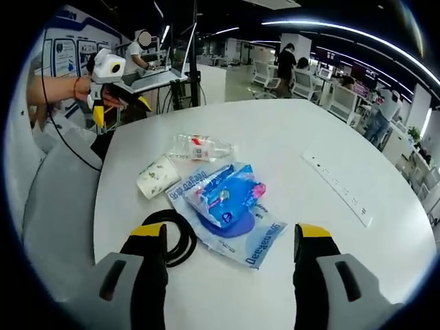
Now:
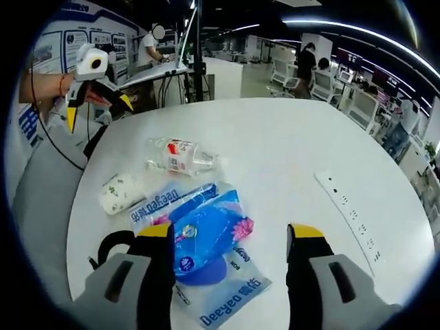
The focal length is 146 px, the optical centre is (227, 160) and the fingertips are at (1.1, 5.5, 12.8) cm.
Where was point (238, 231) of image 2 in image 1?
[255, 192]
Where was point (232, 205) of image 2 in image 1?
[248, 175]
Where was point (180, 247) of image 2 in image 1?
[220, 206]
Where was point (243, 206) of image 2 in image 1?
[255, 175]
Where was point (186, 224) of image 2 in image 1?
[220, 190]
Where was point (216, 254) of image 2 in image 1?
[245, 209]
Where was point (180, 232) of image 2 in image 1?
[217, 196]
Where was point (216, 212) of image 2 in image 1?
[239, 181]
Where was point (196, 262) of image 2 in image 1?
[233, 216]
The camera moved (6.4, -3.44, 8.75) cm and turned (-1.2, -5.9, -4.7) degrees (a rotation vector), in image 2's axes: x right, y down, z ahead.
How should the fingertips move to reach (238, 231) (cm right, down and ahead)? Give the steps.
Same point in image 1: (255, 192)
Lens distortion: too large to triangulate
Depth by eye ≈ 17.8 cm
Right of the camera ≈ 1.5 cm
Down from the camera ≈ 9.5 cm
Offset = (right, down, depth) - fingertips = (1.5, 9.5, 17.8) - (1.1, 5.5, 12.8) = (0.4, 4.0, 5.0) cm
Between the fingers? no
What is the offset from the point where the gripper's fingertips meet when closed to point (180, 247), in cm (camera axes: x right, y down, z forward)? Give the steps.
Same point in image 1: (220, 206)
Lens distortion: too large to triangulate
Depth by eye ≈ 14.6 cm
Right of the camera ≈ -5.6 cm
Down from the camera ≈ 10.5 cm
Offset = (right, down, depth) - fingertips = (-5.6, 10.5, 14.6) - (1.1, 5.5, 12.8) = (-6.7, 5.0, 1.8) cm
Between the fingers? no
